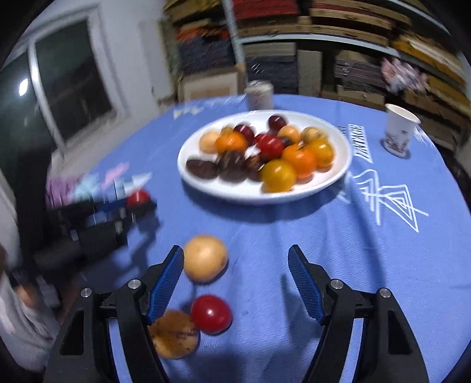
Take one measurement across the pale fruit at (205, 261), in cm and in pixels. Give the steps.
Physical span: about 4.4 cm
Endpoints: (205, 234), (206, 283)
Apparent span = sqrt((206 - 205)^2 + (283 - 234)^2) = 49 px
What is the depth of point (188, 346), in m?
0.10
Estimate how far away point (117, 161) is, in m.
0.40
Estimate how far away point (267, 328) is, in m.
0.12
